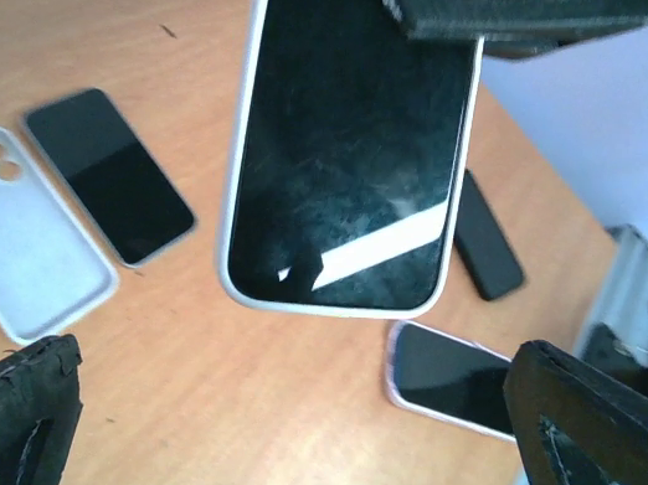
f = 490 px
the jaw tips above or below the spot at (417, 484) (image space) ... Above.
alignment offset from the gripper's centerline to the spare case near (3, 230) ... 20 centimetres to the left / 9 centimetres down.
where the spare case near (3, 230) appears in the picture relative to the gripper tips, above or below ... Above.
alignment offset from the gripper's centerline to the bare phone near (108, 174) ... 15 centimetres to the left / 8 centimetres down.
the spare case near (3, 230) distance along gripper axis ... 21 centimetres.
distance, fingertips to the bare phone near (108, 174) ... 32 centimetres.
